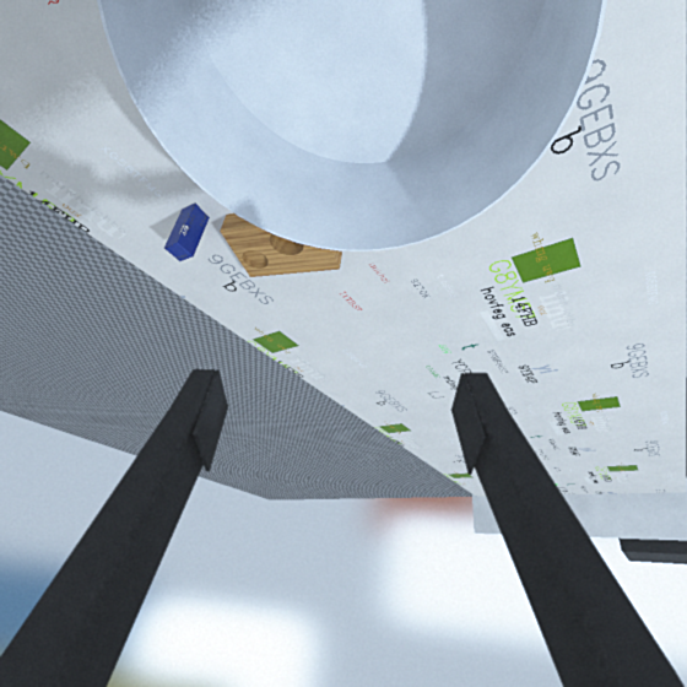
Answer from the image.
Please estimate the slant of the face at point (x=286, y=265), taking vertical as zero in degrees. 90
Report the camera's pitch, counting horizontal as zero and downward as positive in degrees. 31
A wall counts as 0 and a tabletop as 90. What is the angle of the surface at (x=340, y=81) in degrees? 90
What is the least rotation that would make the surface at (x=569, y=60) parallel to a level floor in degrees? 90
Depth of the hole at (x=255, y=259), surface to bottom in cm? 0.9
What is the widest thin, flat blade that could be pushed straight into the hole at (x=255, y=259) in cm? 2.8
